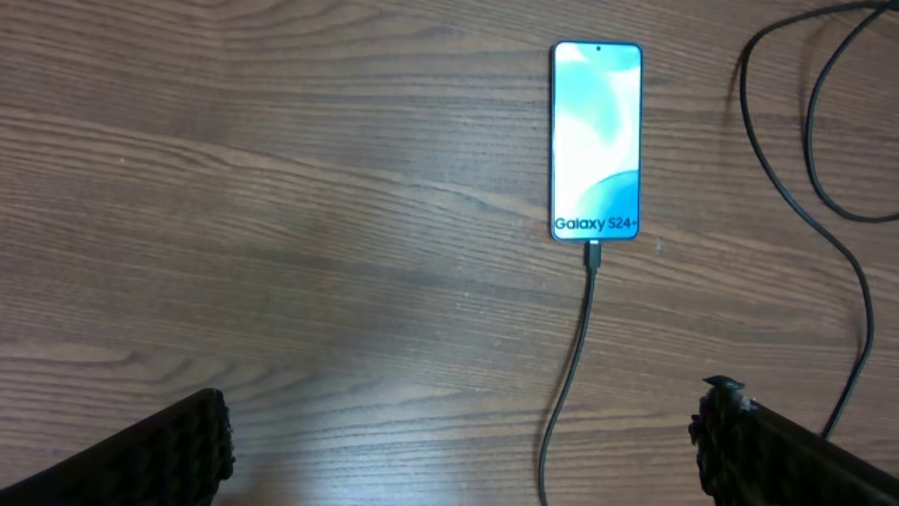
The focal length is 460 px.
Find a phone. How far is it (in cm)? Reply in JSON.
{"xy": [597, 68], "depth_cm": 36.1}
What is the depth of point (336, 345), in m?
0.360
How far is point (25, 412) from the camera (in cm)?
33.4
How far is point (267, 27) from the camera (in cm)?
33.3
